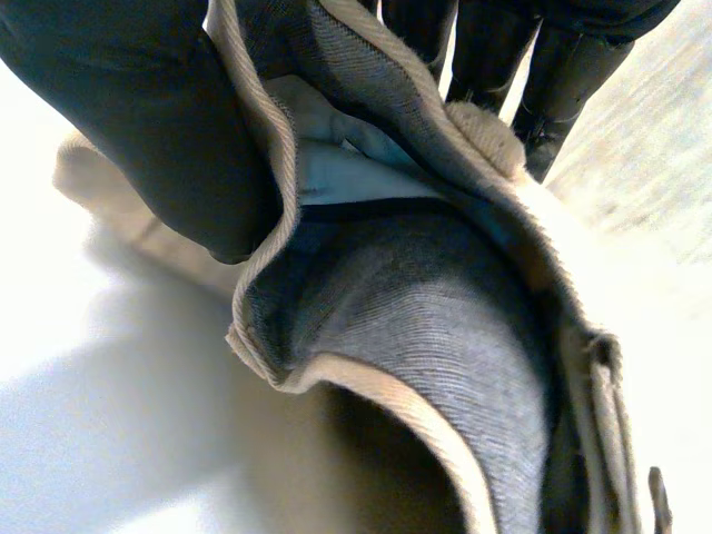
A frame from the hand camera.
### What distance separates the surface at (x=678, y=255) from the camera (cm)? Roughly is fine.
60

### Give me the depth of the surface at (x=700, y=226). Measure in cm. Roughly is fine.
58

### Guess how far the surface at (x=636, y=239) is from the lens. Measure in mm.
623

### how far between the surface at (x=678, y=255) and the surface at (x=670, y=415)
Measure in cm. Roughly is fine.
22

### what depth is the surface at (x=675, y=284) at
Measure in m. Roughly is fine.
0.60

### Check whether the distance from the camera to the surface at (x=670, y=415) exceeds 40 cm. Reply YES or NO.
YES

